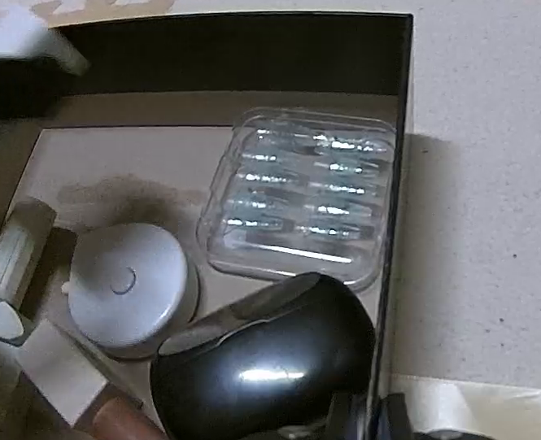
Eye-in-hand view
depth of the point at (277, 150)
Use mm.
Roughly 251 mm.

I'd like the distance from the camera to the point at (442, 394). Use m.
Roughly 0.199 m.

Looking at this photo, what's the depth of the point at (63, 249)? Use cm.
Roughly 26.4 cm.

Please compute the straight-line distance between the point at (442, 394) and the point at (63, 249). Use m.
Roughly 0.174 m.

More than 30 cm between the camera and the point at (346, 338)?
Nope.

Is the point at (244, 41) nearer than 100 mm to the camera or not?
Nope.

